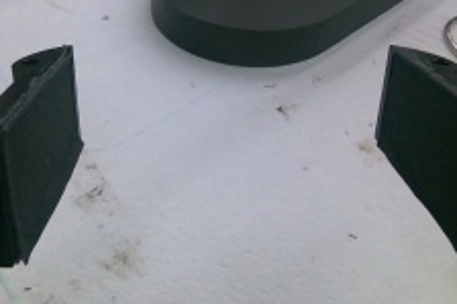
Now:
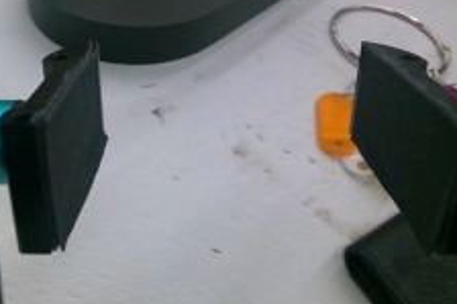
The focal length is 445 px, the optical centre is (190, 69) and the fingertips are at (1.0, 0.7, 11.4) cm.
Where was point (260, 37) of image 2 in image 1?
[373, 43]
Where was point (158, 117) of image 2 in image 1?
[282, 114]
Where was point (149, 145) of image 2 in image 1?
[277, 139]
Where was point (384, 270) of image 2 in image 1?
out of view
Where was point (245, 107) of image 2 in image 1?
[365, 107]
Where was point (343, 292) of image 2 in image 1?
out of view
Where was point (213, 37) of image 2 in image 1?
[327, 43]
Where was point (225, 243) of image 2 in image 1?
[360, 230]
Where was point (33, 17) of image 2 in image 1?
[158, 25]
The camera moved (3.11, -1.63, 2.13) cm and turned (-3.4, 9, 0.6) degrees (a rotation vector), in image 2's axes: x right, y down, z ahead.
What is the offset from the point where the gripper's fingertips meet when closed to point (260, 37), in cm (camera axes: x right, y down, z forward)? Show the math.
Same point in image 1: (373, 43)
Lens distortion: small
Without the rotation = (373, 43) rotated by (3.4, -9, -0.6) degrees = (296, 17)
Disparity in x = 296 - 260 = 36 px
Pixels from centre = 296 - 190 = 106 px
Depth = (focal length * move right - pixels from centre * move ahead) / disparity = (445 * 3.11 - 106 * 2.13) / 36 = (1383.95 - 225.78) / 36 = 1158.17 / 36 = 32.2 cm
Right of the camera = (x - centre x) * depth / focal length = (260 - 190) * 32.2 / 445 = 5.1 cm
Down from the camera = (y - centre y) * depth / focal length = (37 - 69) * 32.2 / 445 = -2.3 cm
Offset = (right, down, depth) - fingertips = (5.1, -2.3, 32.2) - (1.0, 0.7, 11.4) = (4.1, -3.0, 20.8) cm
If I closed now, would that point be between the fingertips? no
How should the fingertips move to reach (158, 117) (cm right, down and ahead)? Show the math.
Same point in image 1: (282, 114)
Lens distortion: small
Without the rotation = (282, 114) rotated by (3.4, -9, -0.6) degrees = (211, 86)
Disparity in x = 211 - 158 = 53 px
Pixels from centre = 211 - 190 = 21 px
Depth = (focal length * move right - pixels from centre * move ahead) / disparity = (445 * 3.11 - 21 * 2.13) / 53 = (1383.95 - 44.73) / 53 = 1339.22 / 53 = 25.3 cm
Right of the camera = (x - centre x) * depth / focal length = (158 - 190) * 25.3 / 445 = -1.8 cm
Down from the camera = (y - centre y) * depth / focal length = (117 - 69) * 25.3 / 445 = 2.7 cm
Offset = (right, down, depth) - fingertips = (-1.8, 2.7, 25.3) - (1.0, 0.7, 11.4) = (-2.8, 2.0, 13.9) cm
If I closed now, would that point be between the fingertips? no
